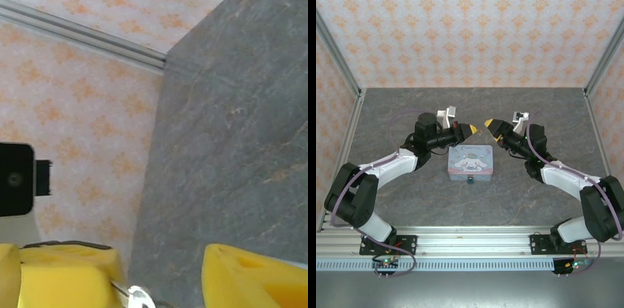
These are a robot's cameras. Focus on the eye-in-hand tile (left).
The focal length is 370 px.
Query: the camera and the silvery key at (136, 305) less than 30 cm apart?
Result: Yes.
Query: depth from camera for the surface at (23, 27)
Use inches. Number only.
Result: 29.6
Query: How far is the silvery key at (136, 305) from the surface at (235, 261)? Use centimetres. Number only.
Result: 5.9
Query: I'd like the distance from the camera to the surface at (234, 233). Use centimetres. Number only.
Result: 43.1
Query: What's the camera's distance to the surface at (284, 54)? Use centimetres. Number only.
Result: 42.3
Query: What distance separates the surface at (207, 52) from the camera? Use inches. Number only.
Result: 24.0
